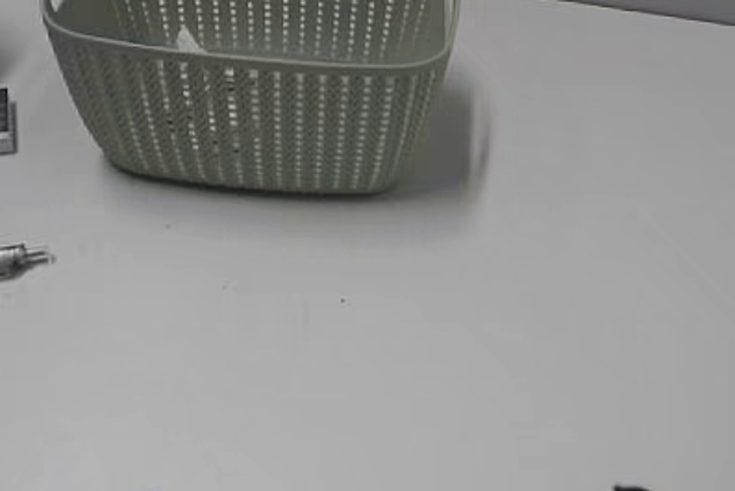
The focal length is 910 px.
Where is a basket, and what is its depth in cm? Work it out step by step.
Location: (254, 76)
Edges: (65, 81), (441, 81)
Size in pixels = 441 − 65 = 376 px
True size ≈ 18.2 cm
Distance = focal length × true size / size in pixels = 910 × 18.2 / 376 = 44.0 cm
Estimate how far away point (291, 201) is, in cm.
50.1
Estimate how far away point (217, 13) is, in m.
0.553
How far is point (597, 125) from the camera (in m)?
0.568
